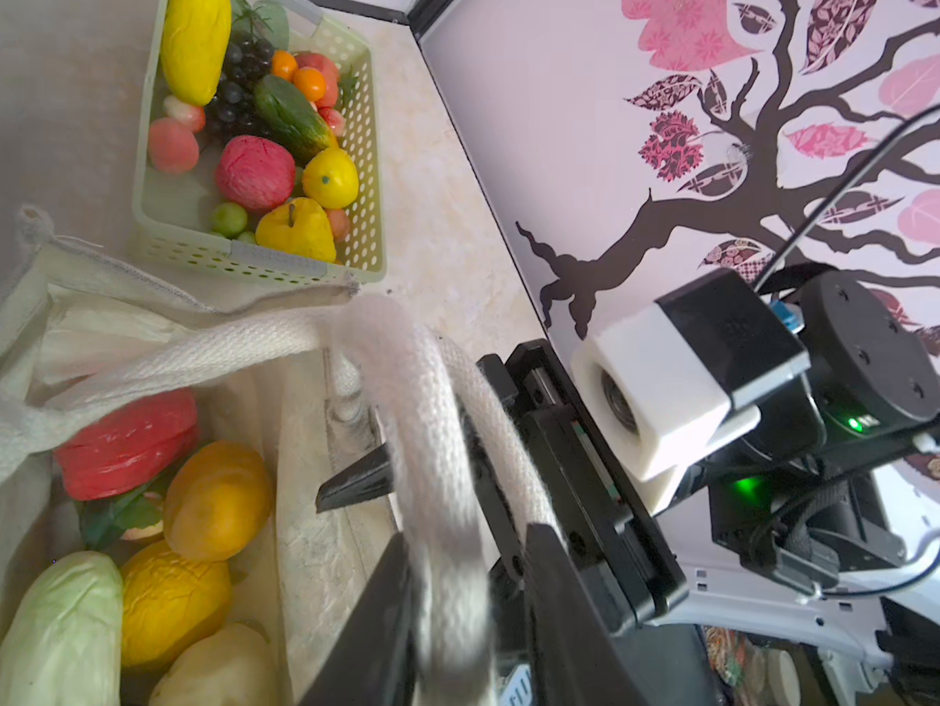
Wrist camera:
> When the gripper slides sideways to push the orange fruit at <217, 501>, which side of the gripper trails, right or left, from the camera's view?
right
> If the gripper moves left in the camera's view, relative to the orange fruit at <217, 501> is it heading toward it or away from it?
toward it
